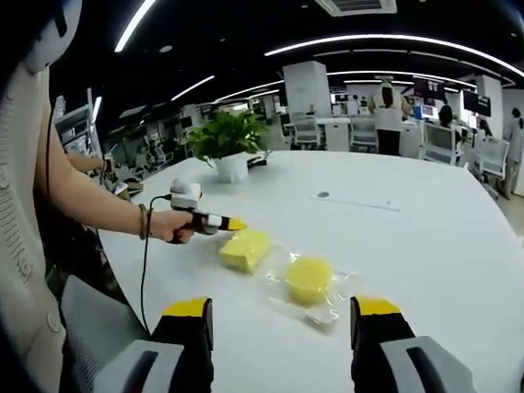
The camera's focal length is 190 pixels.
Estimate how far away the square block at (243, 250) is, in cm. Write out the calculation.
Actual size ≈ 9.9 cm
Edge pixels: (231, 267), (259, 231)
Size in pixels = √((259 - 231)² + (267 - 231)²) = 46 px
Distance from the camera = focal length × actual size / size in pixels = 190 × 9.9 / 46 = 40.9 cm
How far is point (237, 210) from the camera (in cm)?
62.2
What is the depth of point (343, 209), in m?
0.528
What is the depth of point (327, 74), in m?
5.083
